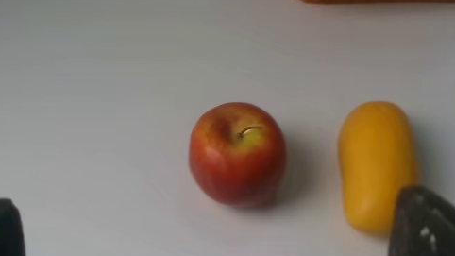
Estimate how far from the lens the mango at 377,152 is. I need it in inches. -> about 17.8 inches
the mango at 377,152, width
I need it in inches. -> about 2.3 inches
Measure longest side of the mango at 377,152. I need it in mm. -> about 109 millimeters
